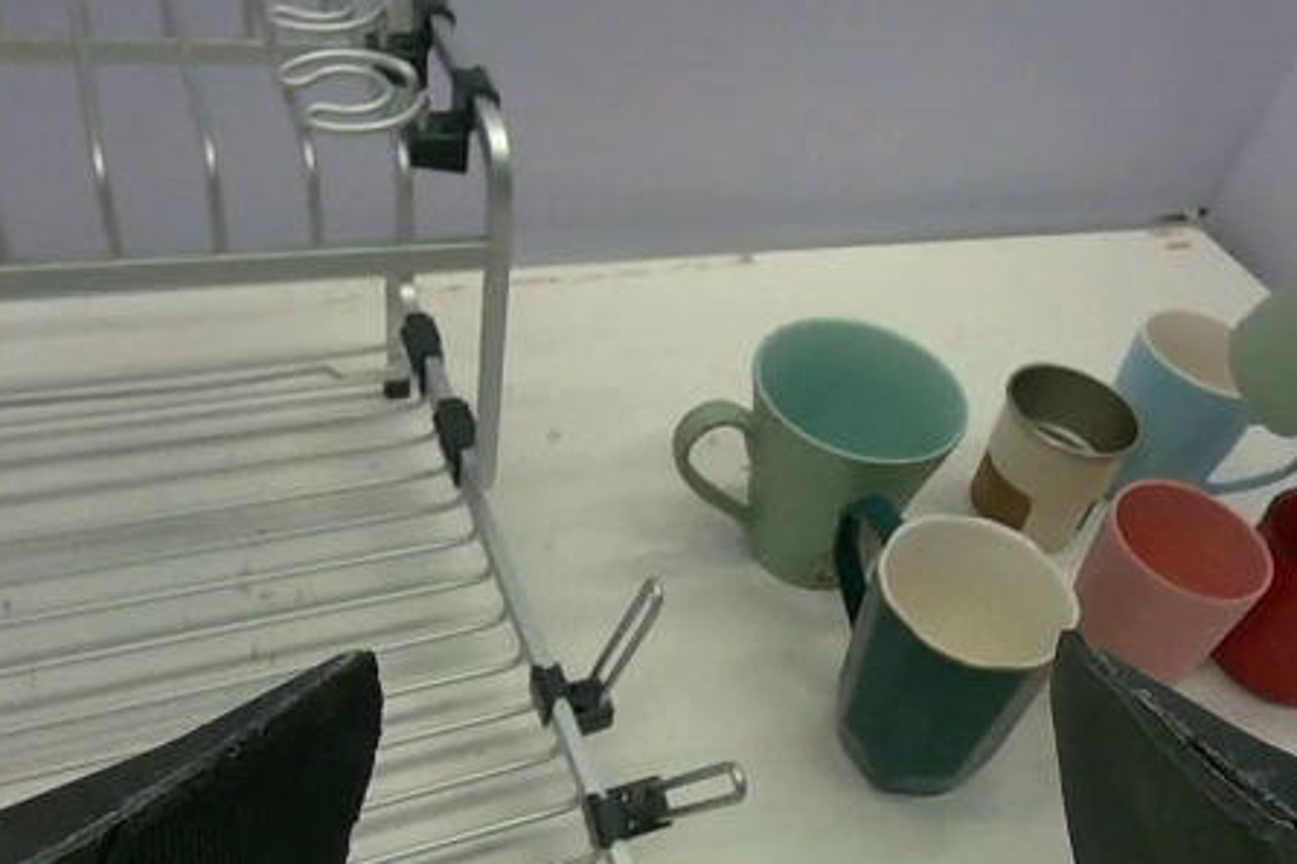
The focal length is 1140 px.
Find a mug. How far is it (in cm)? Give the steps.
Position in the image: (964, 612)
Edge pixels: (956, 519), (956, 784)
Size in pixels = 784 - 519 = 265 px
Physical size: about 11.5 cm
Distance from the camera = focal length * physical size / size in pixels = 1140 * 11.5 / 265 = 49.5 cm
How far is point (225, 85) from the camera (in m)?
0.621
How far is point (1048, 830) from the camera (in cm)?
51.4
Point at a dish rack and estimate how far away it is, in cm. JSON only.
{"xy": [82, 554], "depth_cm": 51.1}
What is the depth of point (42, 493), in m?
0.530
